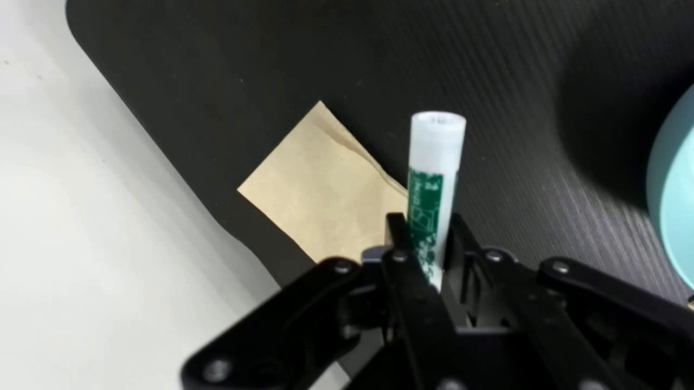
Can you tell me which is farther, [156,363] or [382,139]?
[156,363]

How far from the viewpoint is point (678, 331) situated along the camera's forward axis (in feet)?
0.30

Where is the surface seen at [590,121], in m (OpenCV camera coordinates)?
(0.154, -0.048, 0.255)

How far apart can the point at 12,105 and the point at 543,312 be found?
440 mm

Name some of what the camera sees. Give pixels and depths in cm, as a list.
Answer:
- pen [430,156]: 13.2 cm
- napkin [325,190]: 31.4 cm

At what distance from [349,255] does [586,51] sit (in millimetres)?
220

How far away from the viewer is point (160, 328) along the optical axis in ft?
1.30

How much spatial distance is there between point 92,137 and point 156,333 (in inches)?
7.89

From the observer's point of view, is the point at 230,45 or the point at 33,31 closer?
the point at 230,45

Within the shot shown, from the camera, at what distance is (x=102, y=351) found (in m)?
0.36

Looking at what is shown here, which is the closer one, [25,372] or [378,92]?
[378,92]

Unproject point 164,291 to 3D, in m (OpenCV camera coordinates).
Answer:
(-0.186, 0.094, 0.396)

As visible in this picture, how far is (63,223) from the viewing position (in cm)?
36.7

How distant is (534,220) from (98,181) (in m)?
0.39

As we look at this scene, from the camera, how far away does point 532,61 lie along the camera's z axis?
0.809ft

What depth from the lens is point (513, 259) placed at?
127mm

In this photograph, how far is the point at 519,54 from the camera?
24.7cm

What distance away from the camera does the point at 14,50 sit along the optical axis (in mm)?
347
